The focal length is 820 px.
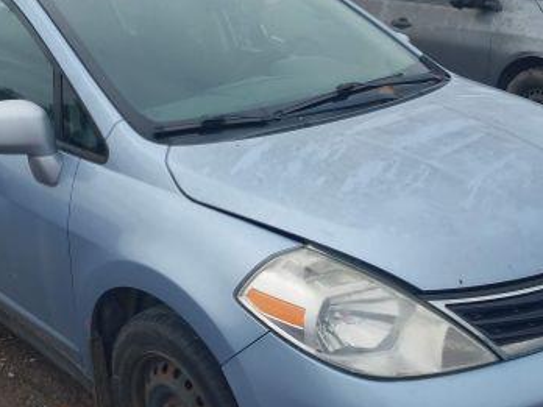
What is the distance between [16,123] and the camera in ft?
8.72

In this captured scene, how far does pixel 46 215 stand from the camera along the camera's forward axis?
2.84 m

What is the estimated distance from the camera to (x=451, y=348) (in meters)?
2.05

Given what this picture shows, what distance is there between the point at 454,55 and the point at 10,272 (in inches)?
173

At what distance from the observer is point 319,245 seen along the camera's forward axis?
2171 millimetres

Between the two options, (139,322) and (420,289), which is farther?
(139,322)

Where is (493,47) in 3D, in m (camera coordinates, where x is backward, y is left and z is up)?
(-6.23, -1.69, 1.18)

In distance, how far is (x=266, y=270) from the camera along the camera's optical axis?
7.09 feet

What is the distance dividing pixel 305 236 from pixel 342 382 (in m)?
0.40

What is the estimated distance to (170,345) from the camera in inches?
93.5

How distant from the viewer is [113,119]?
2.66 metres

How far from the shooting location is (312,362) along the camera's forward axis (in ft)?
6.69

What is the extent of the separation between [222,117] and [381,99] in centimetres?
67

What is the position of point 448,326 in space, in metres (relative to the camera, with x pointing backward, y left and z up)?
(-2.07, -0.44, -0.31)

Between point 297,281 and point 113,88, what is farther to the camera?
point 113,88

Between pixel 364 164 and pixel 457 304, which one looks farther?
pixel 364 164

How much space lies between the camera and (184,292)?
2262 mm

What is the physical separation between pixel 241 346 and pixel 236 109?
3.25ft

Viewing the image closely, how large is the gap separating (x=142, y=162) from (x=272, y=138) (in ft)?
1.42

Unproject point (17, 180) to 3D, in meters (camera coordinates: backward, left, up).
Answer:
(-2.98, 0.92, 0.09)

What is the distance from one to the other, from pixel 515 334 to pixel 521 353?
49 mm
